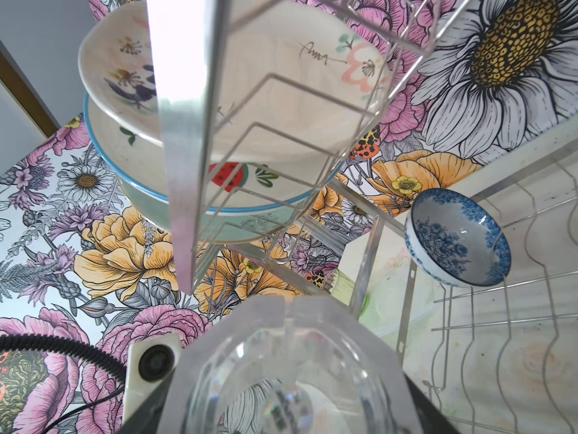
[INFO] the surface at (560, 132) / the surface at (454, 318) distance: 0.29 metres
[INFO] measured depth of the surface at (480, 20): 0.34 metres
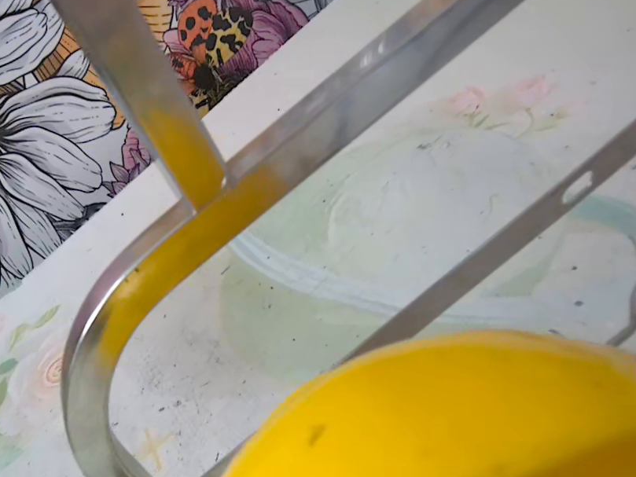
[INFO] the surface at (418, 268) / the surface at (372, 75) distance: 0.18 metres
[INFO] measured depth of the surface at (418, 268): 0.30 metres
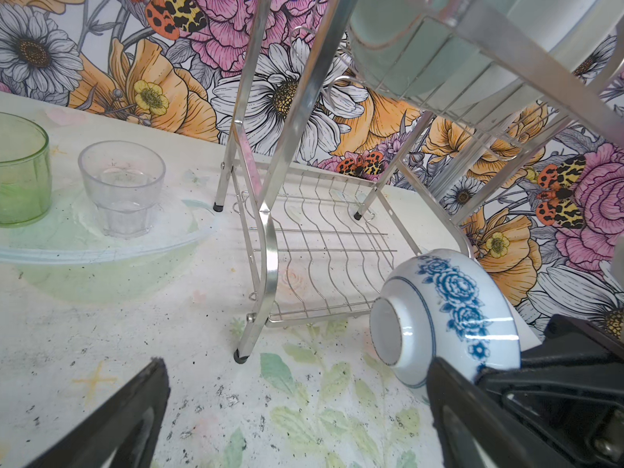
[INFO] the surface at (236, 367) / the surface at (289, 419) distance: 0.08 metres
[INFO] measured depth of the surface at (289, 419): 0.28 metres
